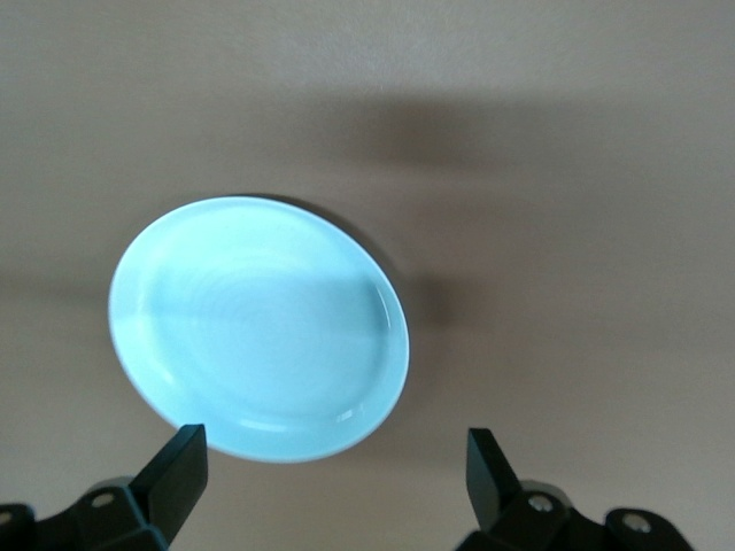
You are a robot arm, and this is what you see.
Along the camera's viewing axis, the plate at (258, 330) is 11.2 inches out.
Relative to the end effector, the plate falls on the left.
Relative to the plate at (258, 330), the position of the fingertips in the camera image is lower.
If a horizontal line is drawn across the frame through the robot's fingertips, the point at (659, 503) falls below it.
